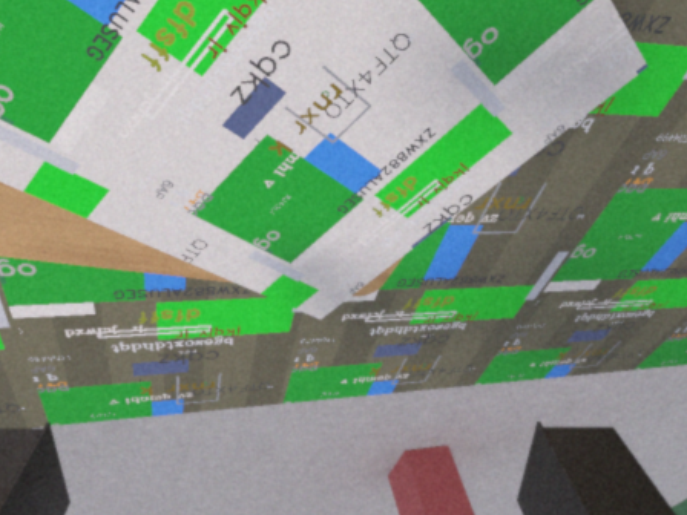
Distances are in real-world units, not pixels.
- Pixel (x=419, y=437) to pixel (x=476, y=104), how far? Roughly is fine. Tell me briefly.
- I get 269cm.
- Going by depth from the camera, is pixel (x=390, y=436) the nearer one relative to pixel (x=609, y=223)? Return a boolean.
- False
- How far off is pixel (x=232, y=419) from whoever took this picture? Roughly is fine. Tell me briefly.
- The depth is 219cm.
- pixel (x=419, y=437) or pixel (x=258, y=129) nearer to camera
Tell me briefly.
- That would be pixel (x=258, y=129).
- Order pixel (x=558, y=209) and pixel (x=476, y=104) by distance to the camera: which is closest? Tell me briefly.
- It looks like pixel (x=476, y=104) is nearer.
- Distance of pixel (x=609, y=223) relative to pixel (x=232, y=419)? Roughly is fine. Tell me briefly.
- About 204cm.
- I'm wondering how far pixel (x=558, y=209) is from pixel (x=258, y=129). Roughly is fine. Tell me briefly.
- Looks like 18cm.
